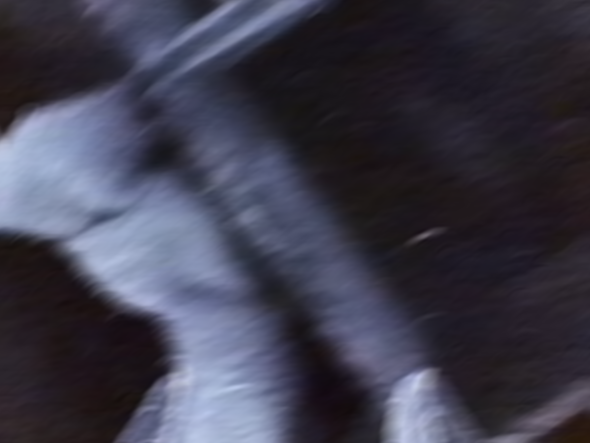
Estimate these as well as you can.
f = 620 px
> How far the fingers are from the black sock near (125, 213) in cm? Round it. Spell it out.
four centimetres
